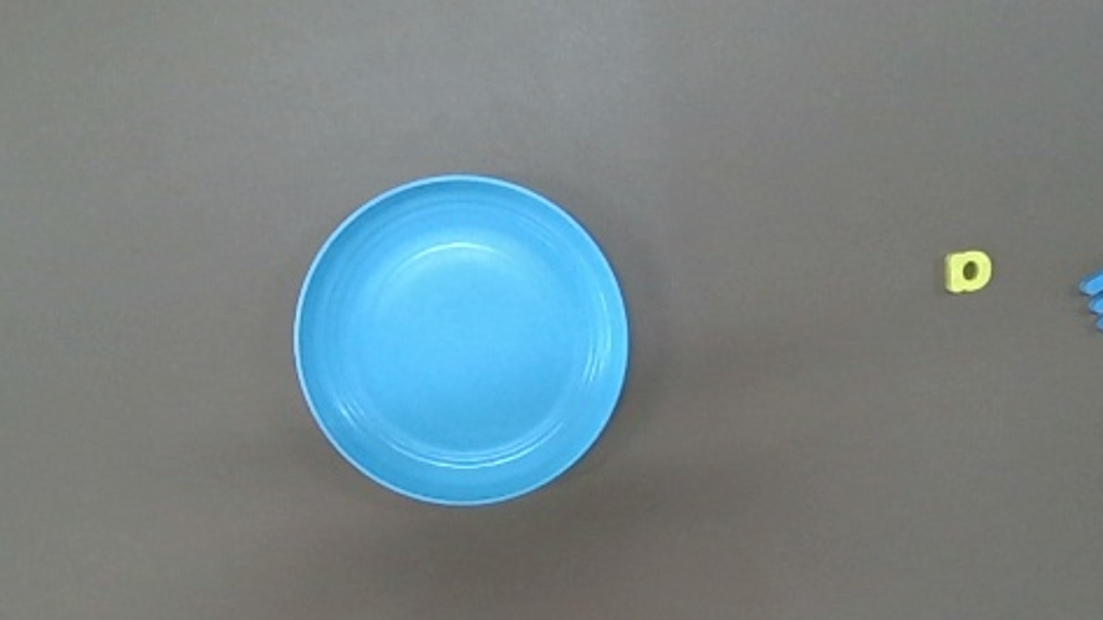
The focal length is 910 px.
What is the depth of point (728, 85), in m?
0.52
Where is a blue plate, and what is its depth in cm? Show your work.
Location: (462, 313)
Edges: (297, 340), (626, 340)
Size in the image = 626 - 297 = 329 px
Actual size: about 19.4 cm
Distance = focal length * actual size / size in the image = 910 * 19.4 / 329 = 53.7 cm
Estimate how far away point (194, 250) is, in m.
0.54
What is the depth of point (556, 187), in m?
0.54
